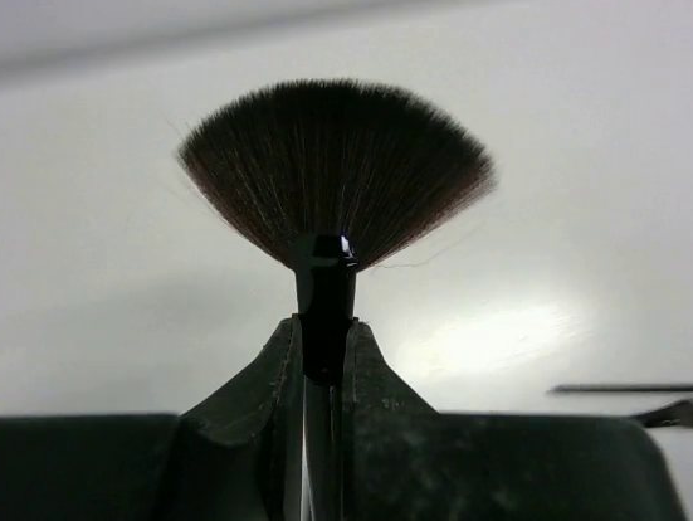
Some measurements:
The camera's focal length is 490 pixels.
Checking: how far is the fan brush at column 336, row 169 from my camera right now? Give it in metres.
0.124m
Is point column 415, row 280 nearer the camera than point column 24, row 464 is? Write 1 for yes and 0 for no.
0
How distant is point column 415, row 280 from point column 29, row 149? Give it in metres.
0.347m
